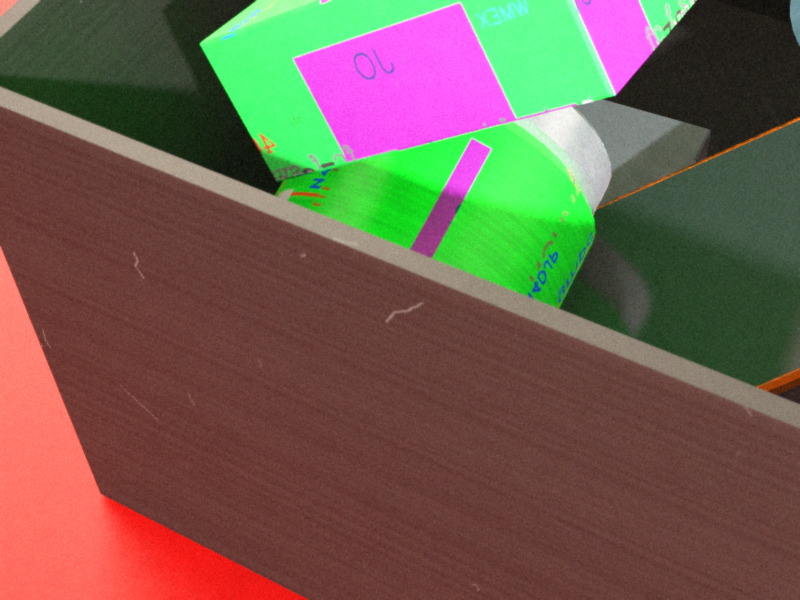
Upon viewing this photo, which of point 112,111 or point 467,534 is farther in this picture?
point 112,111

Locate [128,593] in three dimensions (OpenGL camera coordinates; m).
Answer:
(-0.079, -0.086, -0.420)

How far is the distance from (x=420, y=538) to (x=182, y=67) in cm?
14.1

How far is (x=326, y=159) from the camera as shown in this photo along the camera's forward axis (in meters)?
0.323

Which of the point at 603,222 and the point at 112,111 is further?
the point at 603,222

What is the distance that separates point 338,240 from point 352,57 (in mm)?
49

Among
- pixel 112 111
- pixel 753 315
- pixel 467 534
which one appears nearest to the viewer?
pixel 467 534

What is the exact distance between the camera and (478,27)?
0.923ft

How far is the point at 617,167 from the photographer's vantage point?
46.2 centimetres

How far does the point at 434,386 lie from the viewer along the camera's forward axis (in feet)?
0.961

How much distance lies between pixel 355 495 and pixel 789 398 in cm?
16.5

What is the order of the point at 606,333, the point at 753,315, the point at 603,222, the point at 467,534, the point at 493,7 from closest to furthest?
the point at 606,333 → the point at 493,7 → the point at 467,534 → the point at 753,315 → the point at 603,222

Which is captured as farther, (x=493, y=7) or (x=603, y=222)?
(x=603, y=222)

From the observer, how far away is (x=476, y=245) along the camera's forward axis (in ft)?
1.183

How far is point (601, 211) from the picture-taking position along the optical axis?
438mm

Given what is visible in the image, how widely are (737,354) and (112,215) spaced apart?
0.611 feet

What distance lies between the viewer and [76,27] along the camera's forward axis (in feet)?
1.110

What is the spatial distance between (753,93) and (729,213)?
0.401ft

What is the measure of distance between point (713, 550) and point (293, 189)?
15.2 centimetres

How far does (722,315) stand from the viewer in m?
0.412

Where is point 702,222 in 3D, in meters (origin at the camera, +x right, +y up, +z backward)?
(0.090, 0.023, -0.427)

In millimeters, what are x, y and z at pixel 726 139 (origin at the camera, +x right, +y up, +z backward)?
(117, 58, -518)

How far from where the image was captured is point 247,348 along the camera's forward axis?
32.3 centimetres
